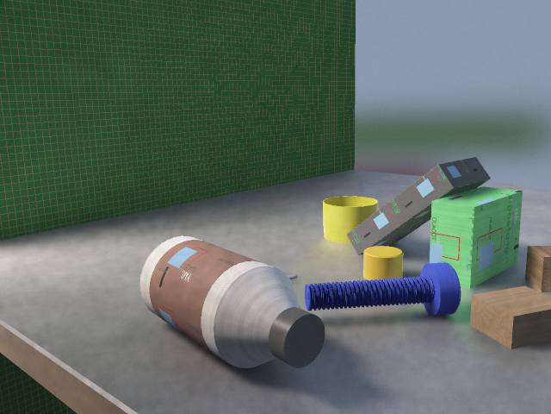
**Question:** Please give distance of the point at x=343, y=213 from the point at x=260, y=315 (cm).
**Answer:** Approx. 30 cm

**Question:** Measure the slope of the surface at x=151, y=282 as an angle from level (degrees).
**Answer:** Approx. 75°

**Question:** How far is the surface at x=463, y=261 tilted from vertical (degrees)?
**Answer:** Approx. 0°

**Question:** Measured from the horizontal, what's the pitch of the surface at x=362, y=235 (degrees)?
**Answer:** Approx. 90°

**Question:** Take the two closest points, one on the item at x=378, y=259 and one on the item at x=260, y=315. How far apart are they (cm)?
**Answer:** Approx. 13 cm

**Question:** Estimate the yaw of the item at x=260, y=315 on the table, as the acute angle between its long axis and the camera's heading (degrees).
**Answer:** Approx. 39°

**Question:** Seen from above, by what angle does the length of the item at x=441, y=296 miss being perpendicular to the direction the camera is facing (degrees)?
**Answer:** Approx. 7°

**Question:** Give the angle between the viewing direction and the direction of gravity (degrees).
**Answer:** Approx. 78°

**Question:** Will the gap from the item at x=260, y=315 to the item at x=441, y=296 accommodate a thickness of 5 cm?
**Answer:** No

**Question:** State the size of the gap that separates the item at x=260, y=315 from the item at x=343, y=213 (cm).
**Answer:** Approx. 21 cm

